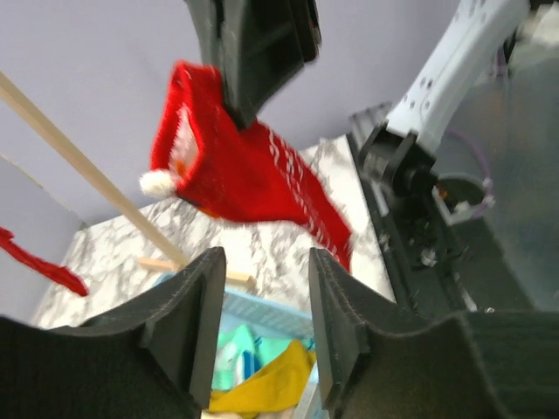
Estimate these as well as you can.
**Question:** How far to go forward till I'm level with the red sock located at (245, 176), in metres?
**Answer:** 0.023

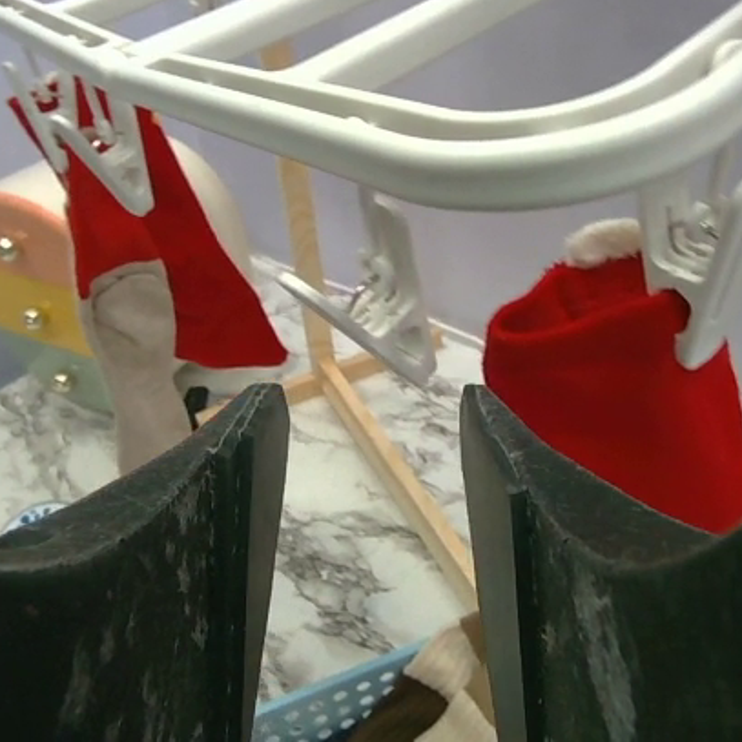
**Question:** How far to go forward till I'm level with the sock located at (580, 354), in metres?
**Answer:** 0.023

